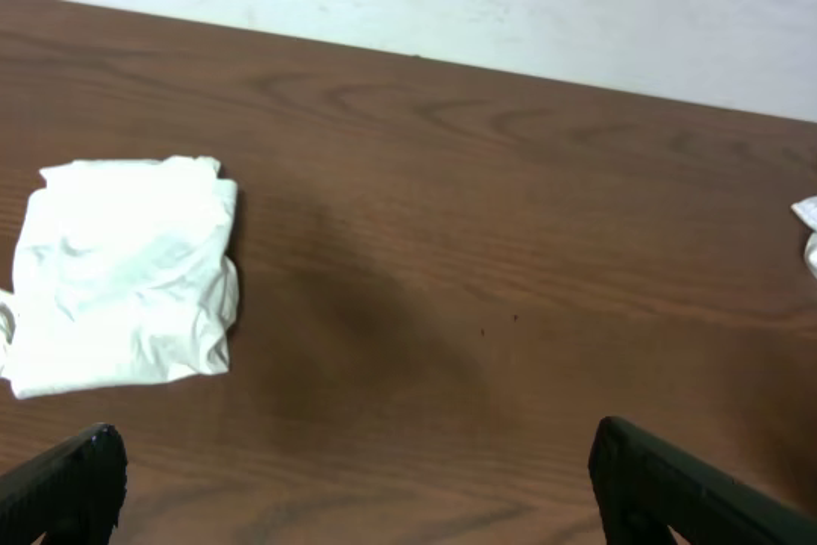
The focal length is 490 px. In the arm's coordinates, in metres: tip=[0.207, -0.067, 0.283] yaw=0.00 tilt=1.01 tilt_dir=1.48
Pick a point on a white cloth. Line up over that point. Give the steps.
White cloth: at (114, 318)
Where the gripper would land: (280, 533)
Offset right in the image ~ -0.132 m
Offset up in the image ~ 0.131 m
Image right, in the arm's axes = (cos(yaw), sin(yaw)) = (cos(0.00), sin(0.00)) = (1.000, 0.000)
Image up, in the arm's axes = (-sin(yaw), cos(yaw)) = (0.000, 1.000)
Move = offset right * image right + offset up * image up = -0.132 * (1.000, 0.000) + 0.131 * (0.000, 1.000) = (-0.132, 0.131) m
Target = tip + move = (0.207, -0.067) + (-0.132, 0.131) = (0.075, 0.064) m
Distance to move = sqrt((-0.132)**2 + 0.131**2) = 0.186 m
Lined up before the move (within 0.02 m)? 0.186 >= 0.02, so no
